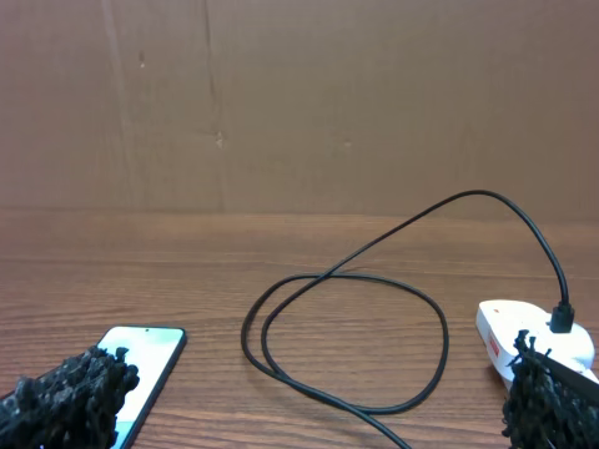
* **camera proximity the surface at (327, 211) vs the surface at (236, 304):** the surface at (236, 304)
* **less depth (the surface at (51, 391) vs the surface at (345, 57)):** the surface at (51, 391)
* **the surface at (310, 80) depth value:** 56.5 cm
* **Distance (the surface at (327, 211), the surface at (84, 112)):** 39.6 cm
* **the surface at (84, 112) depth:** 62.0 cm
* **the surface at (23, 92) camera distance:** 61.7 cm
